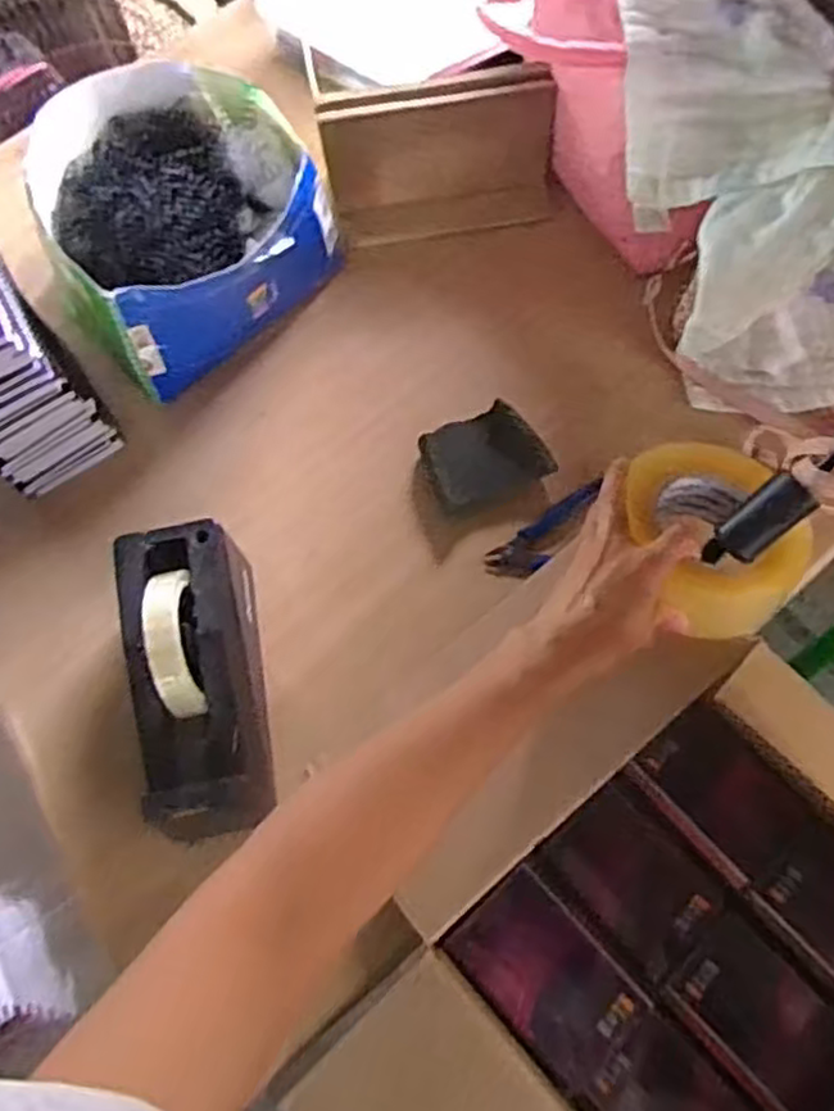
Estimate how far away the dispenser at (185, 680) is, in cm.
57.5
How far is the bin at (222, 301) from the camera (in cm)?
74.0
